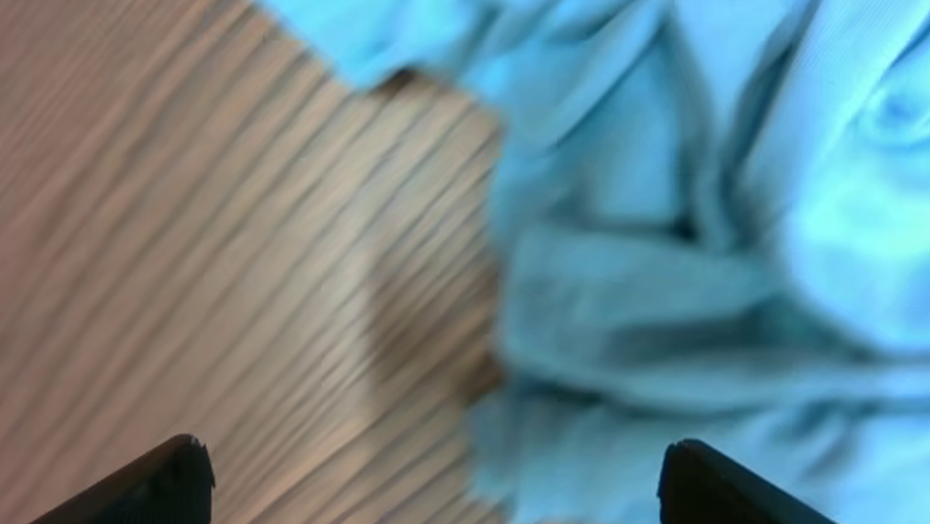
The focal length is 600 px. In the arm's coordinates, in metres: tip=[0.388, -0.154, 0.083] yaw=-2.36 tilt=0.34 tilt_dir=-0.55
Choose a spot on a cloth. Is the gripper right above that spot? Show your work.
Cloth: at (747, 85)
Where the gripper would land: (459, 335)
Offset right in the image ≈ 0.075 m
Offset up in the image ≈ 0.072 m
Image right, in the arm's axes = (cos(yaw), sin(yaw)) = (cos(-2.36), sin(-2.36)) = (-0.710, -0.704)
Image up, in the arm's axes = (-sin(yaw), cos(yaw)) = (0.704, -0.710)
Move = offset right × image right + offset up × image up = 0.075 × (-0.710, -0.704) + 0.072 × (0.704, -0.710) = (-0.003, -0.104) m
New position = tip + move = (0.388, -0.154) + (-0.003, -0.104) = (0.385, -0.258) m
Length of the move = √((-0.003)² + (-0.104)²) = 0.104 m
Lined up (within 0.02 m)? 0.104 ≥ 0.02, so no
